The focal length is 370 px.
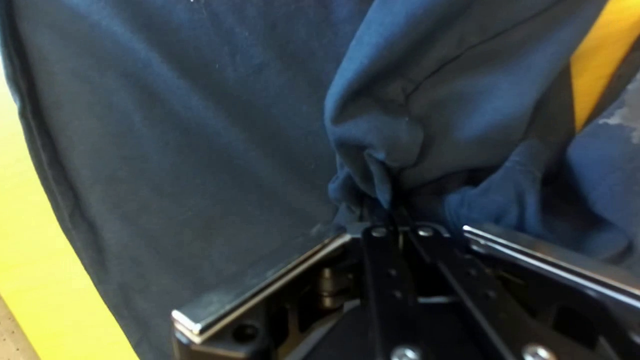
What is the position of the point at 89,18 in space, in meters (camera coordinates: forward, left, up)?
(0.165, 0.104, 0.073)

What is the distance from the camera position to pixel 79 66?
0.568 ft

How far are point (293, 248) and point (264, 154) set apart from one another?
0.069m

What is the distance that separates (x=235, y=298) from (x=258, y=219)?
9.2cm

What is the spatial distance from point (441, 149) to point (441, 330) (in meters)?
0.084

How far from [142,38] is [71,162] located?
74mm

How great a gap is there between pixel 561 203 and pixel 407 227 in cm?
7.4

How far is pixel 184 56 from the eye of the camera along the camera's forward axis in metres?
0.165

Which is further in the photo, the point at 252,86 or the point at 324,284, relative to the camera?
the point at 252,86

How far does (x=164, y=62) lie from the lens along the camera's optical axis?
165 mm

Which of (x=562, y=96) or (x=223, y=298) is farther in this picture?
(x=562, y=96)

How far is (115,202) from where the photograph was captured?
0.613 ft

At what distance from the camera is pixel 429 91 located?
149mm

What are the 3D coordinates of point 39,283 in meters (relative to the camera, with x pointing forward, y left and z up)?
(0.220, 0.168, -0.061)

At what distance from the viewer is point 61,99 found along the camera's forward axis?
177 mm

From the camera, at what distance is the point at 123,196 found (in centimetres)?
18.6

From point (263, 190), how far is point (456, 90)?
0.097 metres

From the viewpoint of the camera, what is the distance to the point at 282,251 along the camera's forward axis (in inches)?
4.52

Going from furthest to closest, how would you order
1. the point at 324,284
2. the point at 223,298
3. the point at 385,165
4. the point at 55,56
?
the point at 55,56
the point at 385,165
the point at 324,284
the point at 223,298

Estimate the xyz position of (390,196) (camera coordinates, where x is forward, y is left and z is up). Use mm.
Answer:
(152, -29, -6)

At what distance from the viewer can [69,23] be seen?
0.167 m

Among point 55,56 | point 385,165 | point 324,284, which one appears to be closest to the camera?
point 324,284

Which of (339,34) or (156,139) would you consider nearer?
(339,34)
